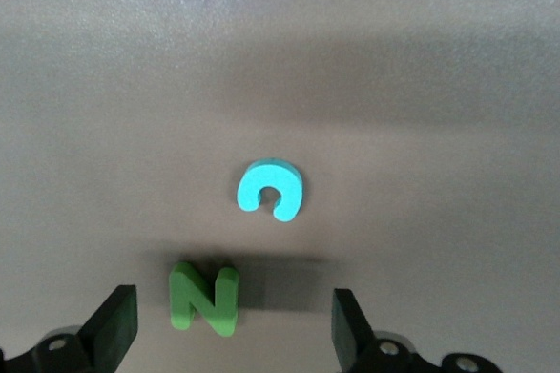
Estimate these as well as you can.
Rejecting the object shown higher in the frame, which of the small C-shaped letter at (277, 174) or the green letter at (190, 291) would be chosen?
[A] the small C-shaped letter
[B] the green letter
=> B
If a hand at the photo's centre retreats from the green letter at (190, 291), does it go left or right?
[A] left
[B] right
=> B
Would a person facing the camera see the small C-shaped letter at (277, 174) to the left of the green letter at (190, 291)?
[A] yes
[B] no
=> A
